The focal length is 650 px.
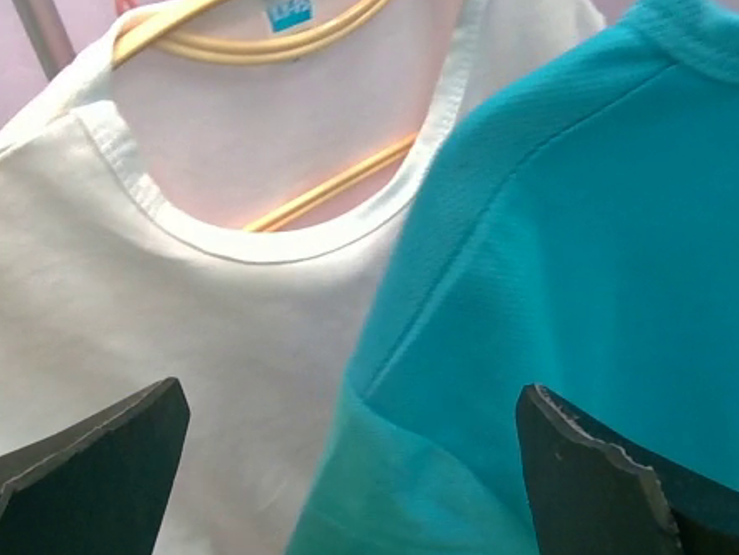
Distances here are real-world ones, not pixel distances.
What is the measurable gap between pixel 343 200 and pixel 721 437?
19.4cm

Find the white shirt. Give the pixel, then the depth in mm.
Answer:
(160, 269), 254 mm

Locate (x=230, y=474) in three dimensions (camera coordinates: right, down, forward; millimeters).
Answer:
(-69, 98, 320)

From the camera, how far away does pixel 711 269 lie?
7.37 inches

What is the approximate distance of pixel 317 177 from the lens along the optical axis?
0.31m

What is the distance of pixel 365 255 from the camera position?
0.32 metres

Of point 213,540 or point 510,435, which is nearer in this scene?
point 510,435

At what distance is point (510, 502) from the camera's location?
0.654 ft

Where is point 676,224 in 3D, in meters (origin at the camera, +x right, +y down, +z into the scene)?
(0.083, -0.014, 0.175)

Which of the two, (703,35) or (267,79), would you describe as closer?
(703,35)

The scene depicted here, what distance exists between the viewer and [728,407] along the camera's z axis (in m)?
0.23

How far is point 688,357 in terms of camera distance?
208 millimetres

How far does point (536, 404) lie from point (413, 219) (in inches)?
2.31

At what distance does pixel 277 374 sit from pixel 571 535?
217mm

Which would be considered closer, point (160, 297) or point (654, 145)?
point (654, 145)

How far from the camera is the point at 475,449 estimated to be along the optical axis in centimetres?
19.0

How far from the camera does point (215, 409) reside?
0.979 ft

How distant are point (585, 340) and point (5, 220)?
0.618ft
